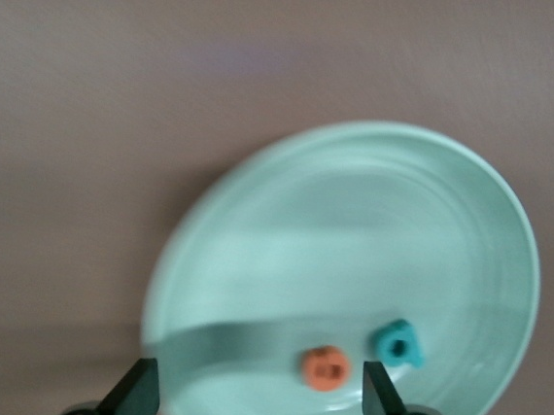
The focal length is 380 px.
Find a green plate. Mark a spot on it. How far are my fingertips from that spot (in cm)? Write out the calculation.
Where the fingertips would meet: pixel (263, 371), depth ≈ 16.4 cm
Green plate: pixel (351, 228), depth ≈ 19.0 cm
Ahead = object depth − fingertip depth = 19.0 − 16.4 = 2.6 cm
Right of the fingertips ≈ 4.3 cm
Down from the fingertips ≈ -6.3 cm
Straight-line distance = √(ahead² + right² + down²) = √(2.6² + 4.3² + (-6.3)²) = 8.1 cm
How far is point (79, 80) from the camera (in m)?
0.155
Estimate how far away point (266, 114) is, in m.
0.172
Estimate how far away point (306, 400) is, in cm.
21.4
